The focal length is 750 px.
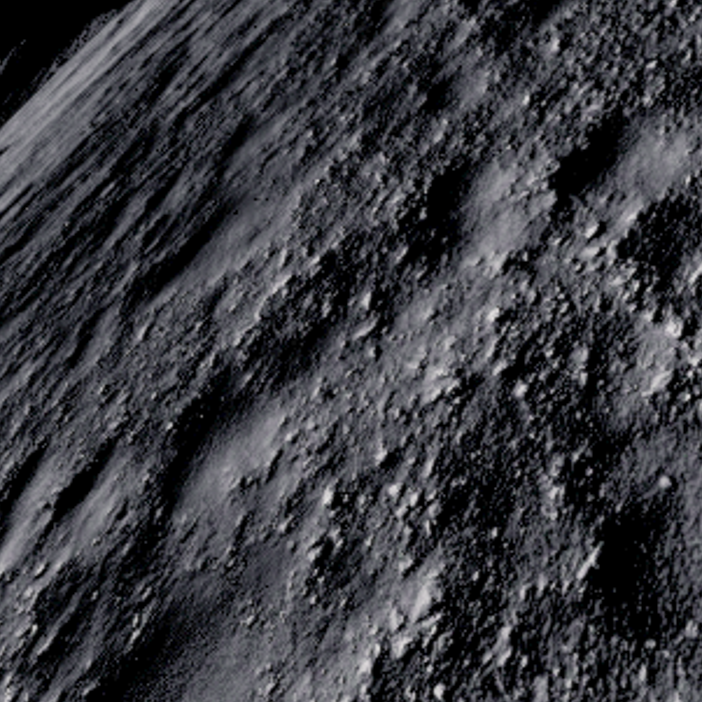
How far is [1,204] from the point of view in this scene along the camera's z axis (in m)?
15.0

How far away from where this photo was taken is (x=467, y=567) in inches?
121

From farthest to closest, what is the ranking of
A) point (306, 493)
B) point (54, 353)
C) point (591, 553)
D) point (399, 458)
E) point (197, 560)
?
point (54, 353), point (197, 560), point (306, 493), point (399, 458), point (591, 553)

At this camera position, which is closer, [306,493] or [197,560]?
[306,493]

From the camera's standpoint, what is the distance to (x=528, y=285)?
379 centimetres

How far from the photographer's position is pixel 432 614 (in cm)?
307

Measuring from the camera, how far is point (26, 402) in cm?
731

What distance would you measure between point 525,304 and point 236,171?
464cm

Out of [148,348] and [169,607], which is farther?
[148,348]

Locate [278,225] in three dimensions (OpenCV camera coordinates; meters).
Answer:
(-0.60, -1.08, 6.16)

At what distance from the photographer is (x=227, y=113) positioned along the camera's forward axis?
8.97 meters

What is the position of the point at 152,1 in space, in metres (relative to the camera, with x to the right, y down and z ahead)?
(-7.52, -13.33, 26.91)

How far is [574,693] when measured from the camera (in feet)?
8.37

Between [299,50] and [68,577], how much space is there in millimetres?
6408

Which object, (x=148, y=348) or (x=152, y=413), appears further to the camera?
(x=148, y=348)

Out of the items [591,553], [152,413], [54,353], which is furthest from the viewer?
[54,353]

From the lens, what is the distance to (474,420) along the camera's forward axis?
11.5ft

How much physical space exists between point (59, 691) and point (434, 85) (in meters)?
4.80

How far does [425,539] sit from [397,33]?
5.46m

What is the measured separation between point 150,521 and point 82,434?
165cm

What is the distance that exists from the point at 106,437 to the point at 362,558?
3013 millimetres

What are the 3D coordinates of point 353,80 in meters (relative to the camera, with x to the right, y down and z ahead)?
(0.02, -2.69, 7.05)

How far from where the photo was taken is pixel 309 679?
329 centimetres
